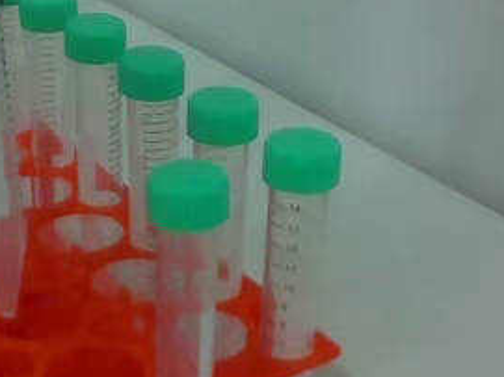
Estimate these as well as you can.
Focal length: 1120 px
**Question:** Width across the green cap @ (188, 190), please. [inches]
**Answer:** Looks like 0.8 in.

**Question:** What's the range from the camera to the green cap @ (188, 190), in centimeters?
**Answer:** That's 28.0 cm.

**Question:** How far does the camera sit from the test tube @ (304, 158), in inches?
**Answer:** About 11.8 in from the camera.

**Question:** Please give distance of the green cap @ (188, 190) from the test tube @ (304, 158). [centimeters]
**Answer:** Roughly 3.7 cm.

